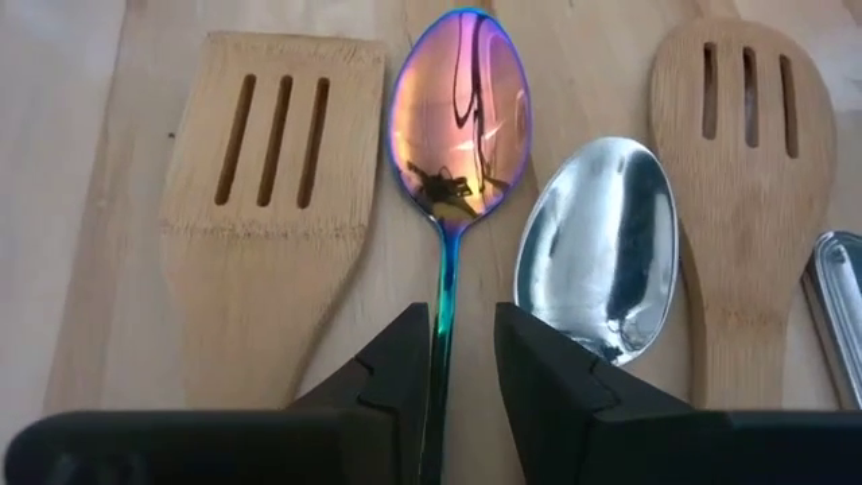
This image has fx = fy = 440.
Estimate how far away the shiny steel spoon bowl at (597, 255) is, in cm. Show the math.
True size: about 3.9 cm
Opposite edges: (537, 200), (673, 282)
Apparent size = sqrt((673 - 537)^2 + (282 - 200)^2) = 159 px
Distance from the camera = focal length * true size / apparent size = 440 * 3.9 / 159 = 10.8 cm
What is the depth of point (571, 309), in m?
0.109
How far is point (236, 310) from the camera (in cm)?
11.3
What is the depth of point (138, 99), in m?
0.146
